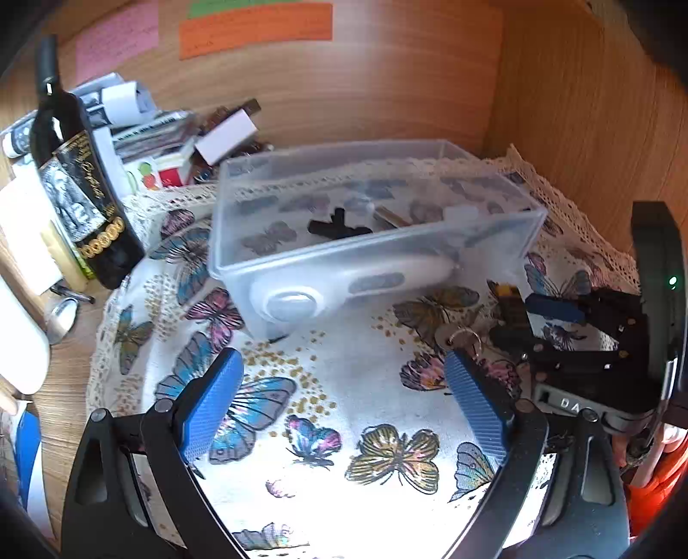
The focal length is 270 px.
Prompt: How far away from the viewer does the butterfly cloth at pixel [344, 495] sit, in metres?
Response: The camera is 0.105m from the butterfly cloth at pixel [344, 495].

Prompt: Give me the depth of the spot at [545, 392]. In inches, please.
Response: The spot at [545, 392] sits about 4.0in away.

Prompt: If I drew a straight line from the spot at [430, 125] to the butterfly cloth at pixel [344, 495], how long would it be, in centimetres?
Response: Roughly 49.6cm.

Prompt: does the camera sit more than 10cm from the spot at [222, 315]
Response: yes

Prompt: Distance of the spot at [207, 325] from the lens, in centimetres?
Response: Roughly 17.5cm from the viewpoint.

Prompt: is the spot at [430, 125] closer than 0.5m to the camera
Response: yes

